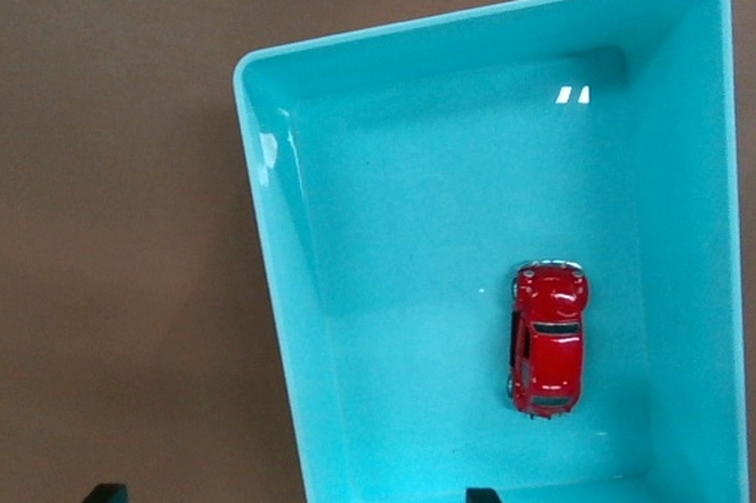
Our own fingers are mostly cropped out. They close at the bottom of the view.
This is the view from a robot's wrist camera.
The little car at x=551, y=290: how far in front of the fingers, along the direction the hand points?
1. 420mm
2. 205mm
2.
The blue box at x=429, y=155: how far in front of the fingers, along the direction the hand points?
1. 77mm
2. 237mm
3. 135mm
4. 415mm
2.
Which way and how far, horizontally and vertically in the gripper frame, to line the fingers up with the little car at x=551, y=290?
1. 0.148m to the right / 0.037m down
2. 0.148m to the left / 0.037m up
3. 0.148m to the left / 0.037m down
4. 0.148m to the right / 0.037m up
4.
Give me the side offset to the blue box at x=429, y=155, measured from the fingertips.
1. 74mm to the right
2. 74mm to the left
1.
